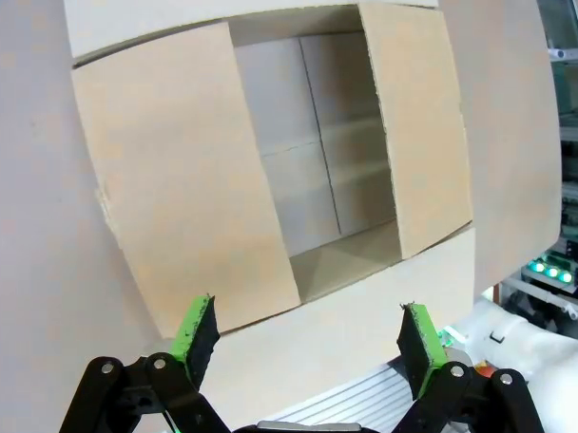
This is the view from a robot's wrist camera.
Prompt: What's the depth to the spot at pixel (228, 320)?
[A] 0.255 meters
[B] 0.157 meters
Response: [A]

Prompt: Say the depth of the spot at pixel (311, 189).
[A] 0.640 meters
[B] 0.365 meters
[C] 0.208 meters
[D] 0.119 meters
Response: [B]

Prompt: From where this photo was taken, how far away is the spot at pixel (354, 92)?
[A] 0.369 meters
[B] 0.545 meters
Response: [A]

Prompt: How far do you reckon the spot at pixel (190, 113) is from the spot at pixel (324, 243)?
[A] 0.219 meters
[B] 0.123 meters
Response: [A]

Prompt: Work out how far the spot at pixel (324, 243) is from the camera's viewpoint.
[A] 0.382 meters
[B] 0.593 meters
[C] 1.427 meters
[D] 0.919 meters
Response: [A]

Prompt: What depth does the camera see the spot at pixel (29, 274) at?
[A] 0.060 meters
[B] 0.275 meters
[C] 0.589 meters
[D] 0.128 meters
Response: [B]

Prompt: So how far away from us is the spot at pixel (109, 110) in this picture?
[A] 0.106 meters
[B] 0.199 meters
Response: [B]

